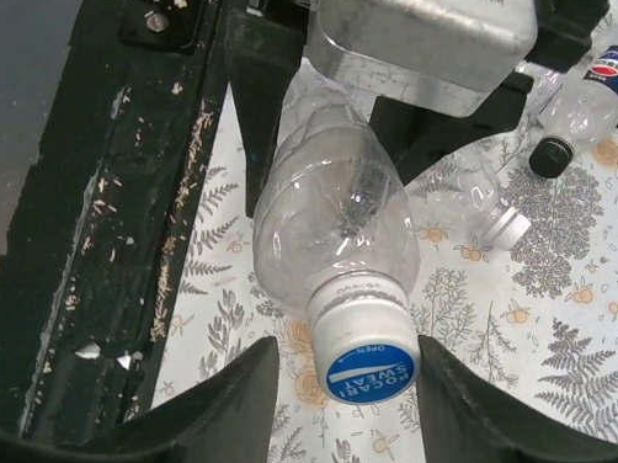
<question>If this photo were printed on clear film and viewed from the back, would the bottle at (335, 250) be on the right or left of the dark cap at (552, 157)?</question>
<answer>Right</answer>
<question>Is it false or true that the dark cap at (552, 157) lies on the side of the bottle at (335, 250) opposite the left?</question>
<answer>True</answer>
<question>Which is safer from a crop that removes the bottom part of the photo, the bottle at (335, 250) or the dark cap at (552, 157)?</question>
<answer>The dark cap</answer>
